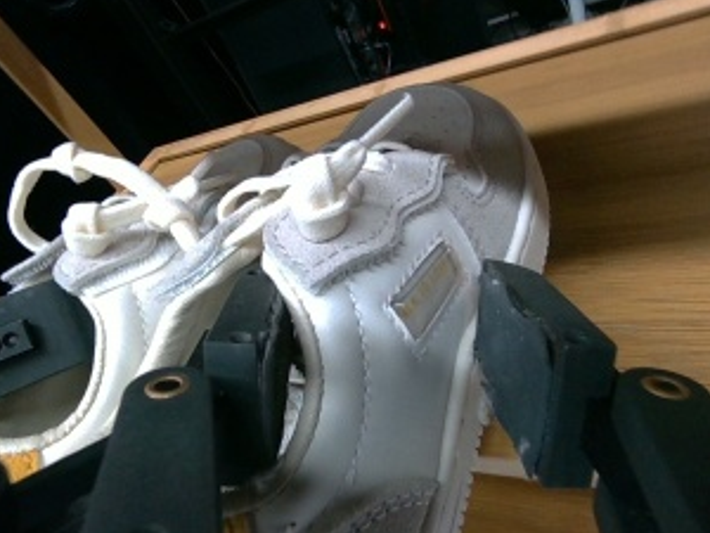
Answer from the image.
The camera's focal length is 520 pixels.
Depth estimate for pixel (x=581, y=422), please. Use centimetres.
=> 7.2 centimetres or so.
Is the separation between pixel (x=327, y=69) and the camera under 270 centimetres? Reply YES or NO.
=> YES.
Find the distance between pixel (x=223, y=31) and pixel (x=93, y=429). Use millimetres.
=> It's about 1524 millimetres.
